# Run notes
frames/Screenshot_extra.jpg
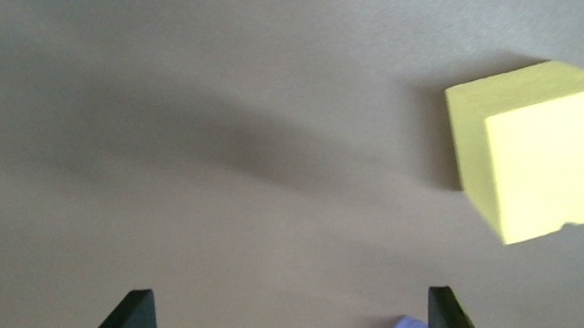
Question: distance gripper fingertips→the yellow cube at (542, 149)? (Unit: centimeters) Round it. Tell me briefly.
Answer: Estimated at 12 centimetres.

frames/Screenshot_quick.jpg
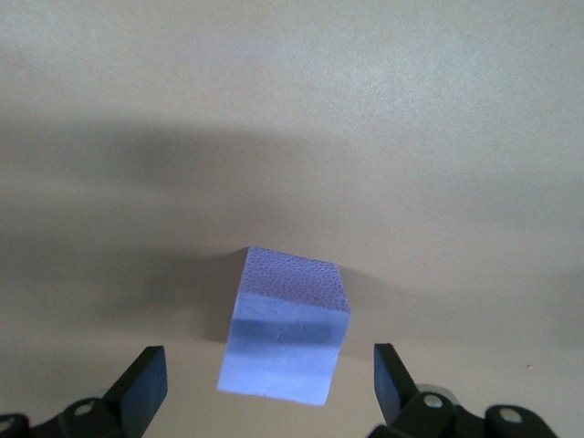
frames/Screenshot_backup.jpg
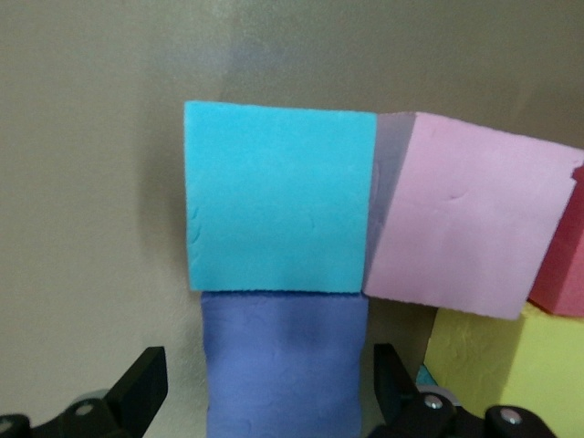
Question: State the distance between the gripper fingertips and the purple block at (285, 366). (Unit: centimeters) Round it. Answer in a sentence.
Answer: That's about 5 centimetres.

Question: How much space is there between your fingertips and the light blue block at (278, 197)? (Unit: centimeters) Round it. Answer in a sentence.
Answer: I'd put it at 9 centimetres.

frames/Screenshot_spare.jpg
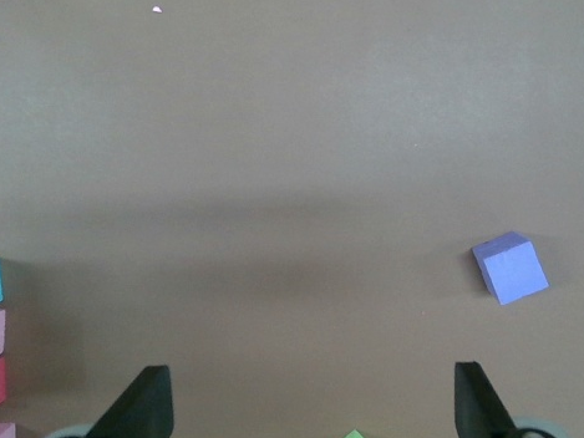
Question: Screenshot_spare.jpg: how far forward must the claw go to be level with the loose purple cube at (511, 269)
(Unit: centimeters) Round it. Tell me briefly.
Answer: About 38 centimetres.

